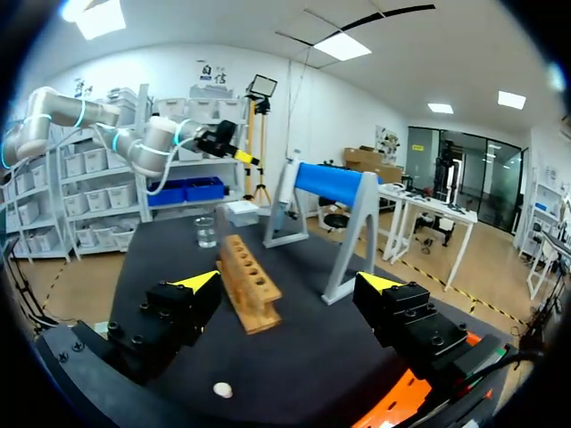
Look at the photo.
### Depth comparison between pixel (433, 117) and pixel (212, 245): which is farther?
pixel (433, 117)

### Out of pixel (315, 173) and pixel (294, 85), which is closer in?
pixel (315, 173)

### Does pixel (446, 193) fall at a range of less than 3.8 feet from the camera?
no

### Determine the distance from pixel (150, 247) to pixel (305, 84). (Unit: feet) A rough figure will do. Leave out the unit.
10

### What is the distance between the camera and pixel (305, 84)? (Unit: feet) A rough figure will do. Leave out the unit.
9

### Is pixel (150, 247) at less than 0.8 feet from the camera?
no

